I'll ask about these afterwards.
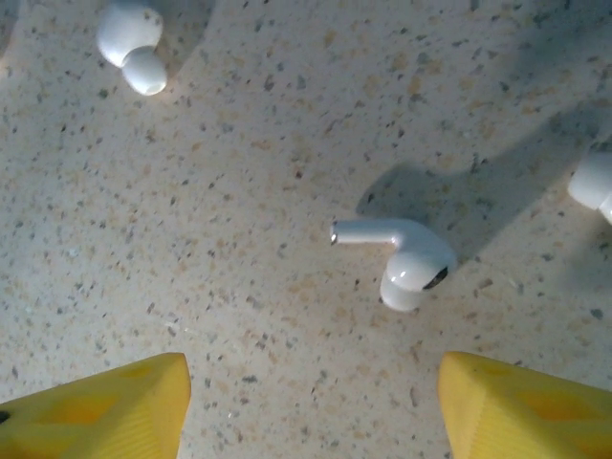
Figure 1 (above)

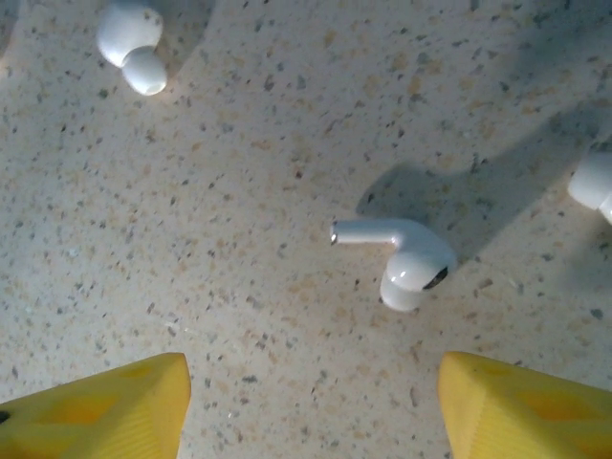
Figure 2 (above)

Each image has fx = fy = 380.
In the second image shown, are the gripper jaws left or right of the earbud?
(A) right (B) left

(A)

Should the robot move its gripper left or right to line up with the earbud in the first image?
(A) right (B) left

(B)

